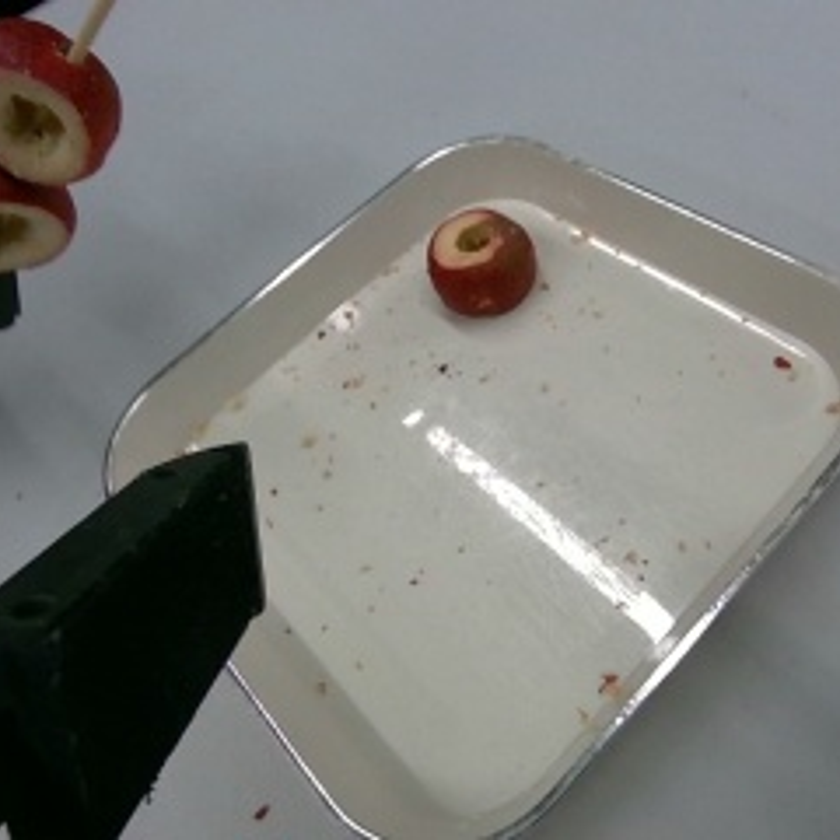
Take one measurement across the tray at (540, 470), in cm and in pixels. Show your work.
Physical span ≈ 15.0 cm
Edges: (253, 699), (696, 217)
Apparent span = √((696 - 253)² + (699 - 217)²) = 655 px
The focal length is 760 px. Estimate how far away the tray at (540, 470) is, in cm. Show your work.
Depth = focal length · physical span / apparent span = 760 · 15.0 / 655 = 17.4 cm
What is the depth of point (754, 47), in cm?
25.1
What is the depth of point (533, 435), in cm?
18.4
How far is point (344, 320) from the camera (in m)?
0.222
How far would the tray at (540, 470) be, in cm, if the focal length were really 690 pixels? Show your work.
Depth = focal length · physical span / apparent span = 690 · 15.0 / 655 = 15.8 cm
